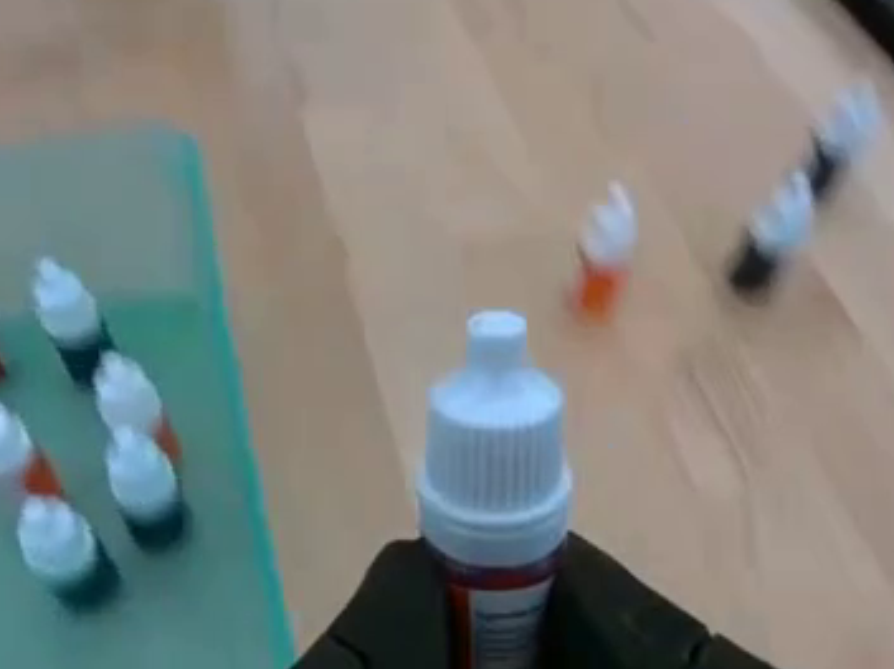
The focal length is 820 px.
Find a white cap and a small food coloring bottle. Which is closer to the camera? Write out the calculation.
White cap: pixel (492, 482), depth ≈ 8.8 cm
Small food coloring bottle: pixel (64, 556), depth ≈ 21.9 cm
Depths: 8.8 < 21.9
Closer to the camera: white cap
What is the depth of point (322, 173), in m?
0.349
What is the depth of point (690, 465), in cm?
27.9
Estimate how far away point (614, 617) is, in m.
0.078
